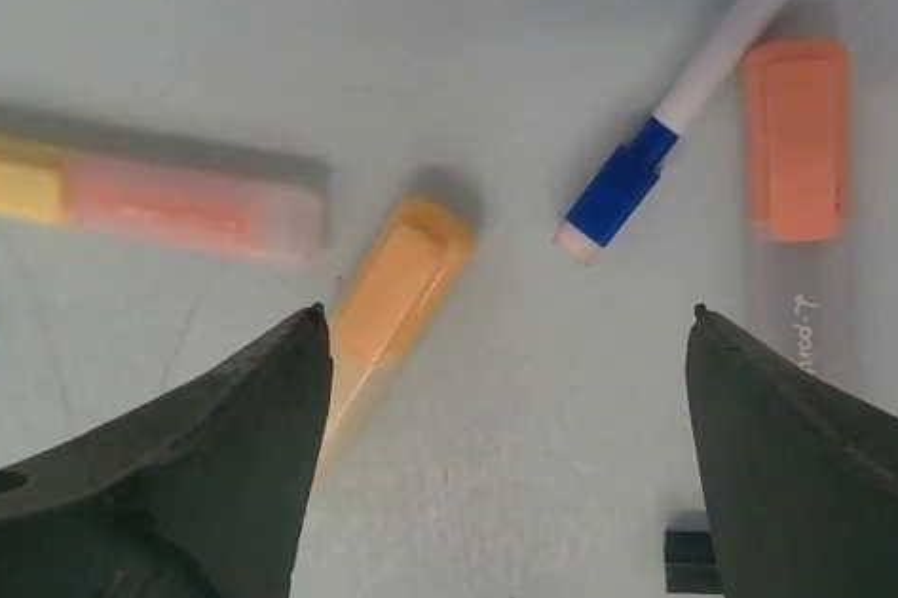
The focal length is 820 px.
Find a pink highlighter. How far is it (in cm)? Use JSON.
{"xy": [238, 215], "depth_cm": 22.3}
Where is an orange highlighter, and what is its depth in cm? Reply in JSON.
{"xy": [796, 71], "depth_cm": 18.2}
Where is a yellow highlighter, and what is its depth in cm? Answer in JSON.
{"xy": [422, 251], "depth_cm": 20.9}
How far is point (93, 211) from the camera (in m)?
0.23
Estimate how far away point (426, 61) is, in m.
0.21
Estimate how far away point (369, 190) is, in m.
0.23
